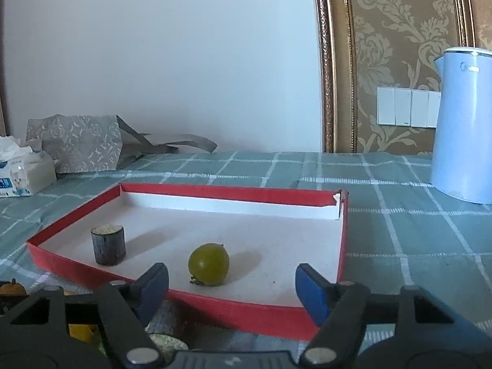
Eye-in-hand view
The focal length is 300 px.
In this gripper camera view, is the green tomato seen at (210, 260) narrow enough to fit between fingers that open to 0.02 metres?
1. Yes
2. No
2. No
Tell me the move, in the camera's own directions (left/right, up/down, forward/back), that brings the tray seen at (268, 231) to where the green tomato seen at (210, 260) is.
1. 0.058 metres to the left, 0.015 metres down, 0.081 metres back
2. 0.058 metres to the right, 0.015 metres down, 0.081 metres back
1. 0.058 metres to the left, 0.015 metres down, 0.081 metres back
